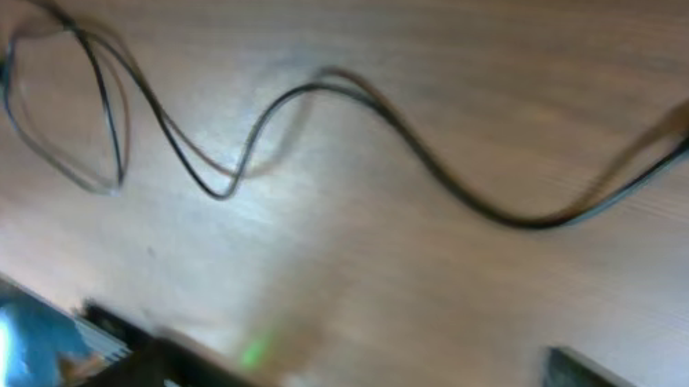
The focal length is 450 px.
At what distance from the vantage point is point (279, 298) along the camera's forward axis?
0.31 m

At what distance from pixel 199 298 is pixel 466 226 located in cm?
25.0

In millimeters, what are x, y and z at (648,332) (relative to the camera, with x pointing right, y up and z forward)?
(131, -60, 186)

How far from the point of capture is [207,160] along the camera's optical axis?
27.5cm

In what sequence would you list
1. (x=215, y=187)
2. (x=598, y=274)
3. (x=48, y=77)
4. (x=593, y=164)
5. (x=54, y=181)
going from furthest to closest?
1. (x=54, y=181)
2. (x=48, y=77)
3. (x=215, y=187)
4. (x=598, y=274)
5. (x=593, y=164)

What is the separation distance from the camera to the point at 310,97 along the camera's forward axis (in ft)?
0.70

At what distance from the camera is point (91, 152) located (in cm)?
33.9

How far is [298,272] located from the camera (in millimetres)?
286

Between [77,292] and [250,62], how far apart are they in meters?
0.42

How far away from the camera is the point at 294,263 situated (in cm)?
28.4

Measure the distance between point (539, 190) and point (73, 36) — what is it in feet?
0.93

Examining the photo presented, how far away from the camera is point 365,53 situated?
188 mm

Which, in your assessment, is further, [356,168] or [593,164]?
[356,168]

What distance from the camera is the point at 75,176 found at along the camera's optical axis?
0.37m

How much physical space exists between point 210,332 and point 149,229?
108 millimetres

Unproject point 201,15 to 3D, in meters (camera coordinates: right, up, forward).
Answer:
(-0.070, 0.087, 0.222)

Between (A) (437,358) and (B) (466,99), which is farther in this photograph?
(A) (437,358)

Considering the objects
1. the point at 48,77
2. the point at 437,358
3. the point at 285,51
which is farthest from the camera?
the point at 48,77

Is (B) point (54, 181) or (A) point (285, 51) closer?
(A) point (285, 51)

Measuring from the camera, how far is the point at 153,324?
0.44m

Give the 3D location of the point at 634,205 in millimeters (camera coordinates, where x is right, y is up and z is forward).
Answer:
(109, -5, 164)

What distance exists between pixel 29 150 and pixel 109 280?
0.14 metres

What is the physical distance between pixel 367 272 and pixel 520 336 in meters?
0.09
